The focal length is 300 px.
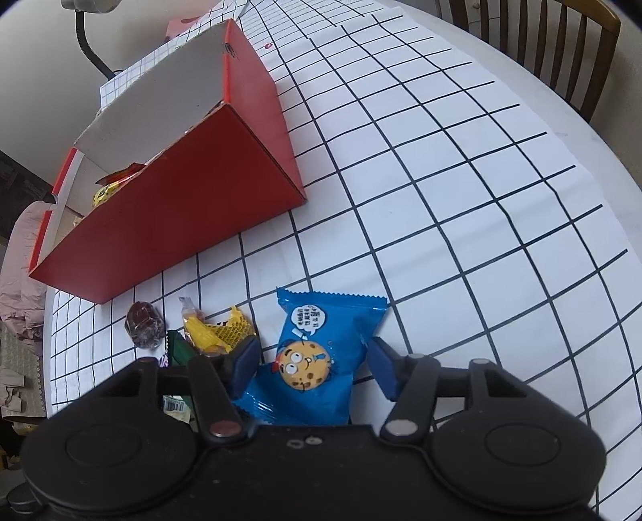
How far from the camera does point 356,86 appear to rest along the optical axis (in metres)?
0.26

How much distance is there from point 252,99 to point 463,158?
161 millimetres

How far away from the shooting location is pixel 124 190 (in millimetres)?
155

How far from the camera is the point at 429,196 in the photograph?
19.4cm

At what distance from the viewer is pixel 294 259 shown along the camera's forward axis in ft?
0.71

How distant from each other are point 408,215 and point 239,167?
11.6 cm

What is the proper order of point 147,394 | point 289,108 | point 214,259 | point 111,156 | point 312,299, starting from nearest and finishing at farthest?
point 147,394
point 312,299
point 214,259
point 289,108
point 111,156

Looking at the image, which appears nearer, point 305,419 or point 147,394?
point 147,394

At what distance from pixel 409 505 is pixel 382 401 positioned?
0.433 ft

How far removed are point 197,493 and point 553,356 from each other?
0.611ft

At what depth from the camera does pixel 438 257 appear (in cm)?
17.8

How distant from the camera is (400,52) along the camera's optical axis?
0.26 metres

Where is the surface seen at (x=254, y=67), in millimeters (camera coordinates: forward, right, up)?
(241, -60, 205)

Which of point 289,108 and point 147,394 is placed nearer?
point 147,394

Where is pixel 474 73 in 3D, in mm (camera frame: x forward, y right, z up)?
(214, 157, 198)

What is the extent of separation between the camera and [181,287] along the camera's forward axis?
250 mm

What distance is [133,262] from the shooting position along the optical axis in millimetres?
236
